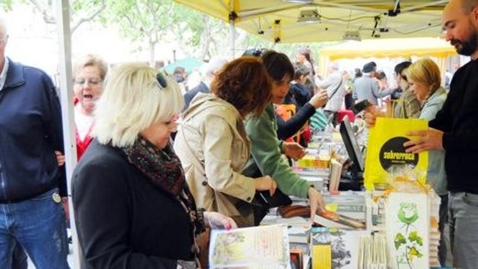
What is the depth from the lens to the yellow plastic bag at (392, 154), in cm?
164.7
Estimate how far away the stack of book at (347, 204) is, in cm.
213.5
